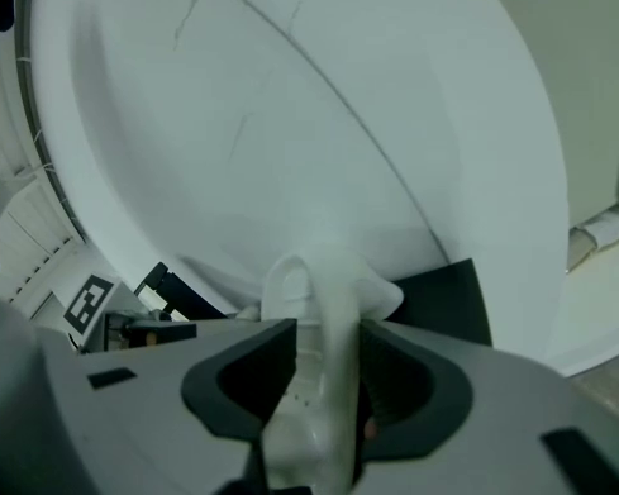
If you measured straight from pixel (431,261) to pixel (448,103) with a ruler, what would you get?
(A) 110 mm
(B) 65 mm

A

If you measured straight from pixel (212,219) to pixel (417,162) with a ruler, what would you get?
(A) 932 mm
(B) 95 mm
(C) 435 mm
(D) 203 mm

D

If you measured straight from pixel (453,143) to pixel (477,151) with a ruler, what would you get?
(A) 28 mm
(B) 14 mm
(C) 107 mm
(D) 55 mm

B

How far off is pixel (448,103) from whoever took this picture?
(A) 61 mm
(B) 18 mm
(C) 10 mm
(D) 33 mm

A

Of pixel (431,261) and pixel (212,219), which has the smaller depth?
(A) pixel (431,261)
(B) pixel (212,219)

A

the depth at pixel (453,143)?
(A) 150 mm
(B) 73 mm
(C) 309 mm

B

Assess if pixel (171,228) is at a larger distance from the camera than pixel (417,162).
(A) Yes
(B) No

A

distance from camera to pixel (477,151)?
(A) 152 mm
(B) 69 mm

B

